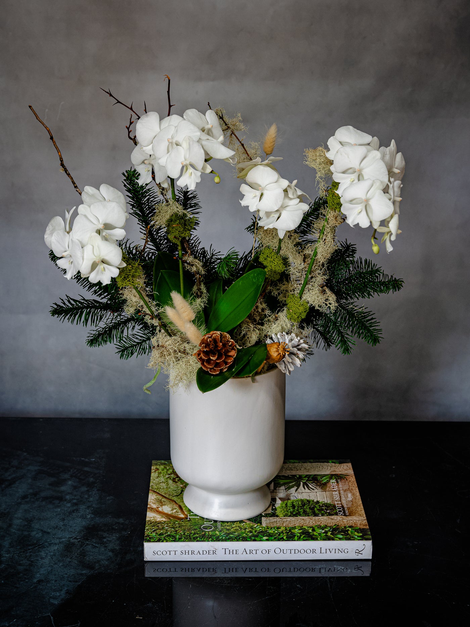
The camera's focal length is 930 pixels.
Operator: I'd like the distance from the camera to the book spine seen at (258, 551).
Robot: 47.6 inches.
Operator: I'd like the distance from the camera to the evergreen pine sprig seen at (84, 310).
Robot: 50.4 inches.
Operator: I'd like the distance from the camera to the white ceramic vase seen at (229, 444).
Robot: 46.6 inches.
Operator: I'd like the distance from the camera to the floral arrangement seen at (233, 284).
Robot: 45.9 inches.
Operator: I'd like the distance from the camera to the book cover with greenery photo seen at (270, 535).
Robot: 47.9 inches.
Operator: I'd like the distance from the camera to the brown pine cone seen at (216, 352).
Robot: 43.8 inches.
